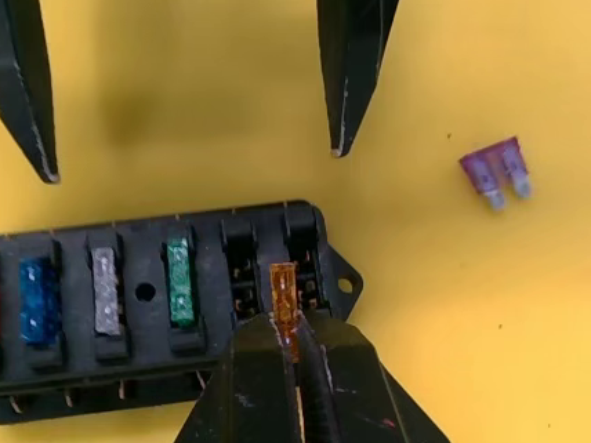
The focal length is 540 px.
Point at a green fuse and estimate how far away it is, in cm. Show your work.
Pixel: (181, 307)
Opposite edges: (176, 238), (183, 328)
Span in the image = √((183 − 176)² + (328 − 238)²) = 90 px
Actual span ≈ 2.0 cm
Depth = focal length × actual span / span in the image = 540 × 2.0 / 90 = 12.0 cm
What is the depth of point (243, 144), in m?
0.164
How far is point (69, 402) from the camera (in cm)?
13.5
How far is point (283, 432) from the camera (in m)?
0.065
